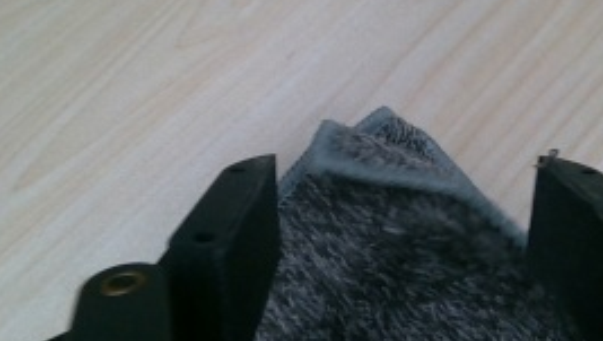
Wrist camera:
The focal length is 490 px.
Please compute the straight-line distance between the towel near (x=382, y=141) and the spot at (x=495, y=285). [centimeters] 5.9
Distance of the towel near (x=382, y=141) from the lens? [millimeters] 165
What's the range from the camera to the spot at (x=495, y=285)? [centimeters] 13.9
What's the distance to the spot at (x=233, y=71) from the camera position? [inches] 7.2
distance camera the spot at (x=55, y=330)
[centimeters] 16.1
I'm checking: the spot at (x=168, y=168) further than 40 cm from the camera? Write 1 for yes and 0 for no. 0
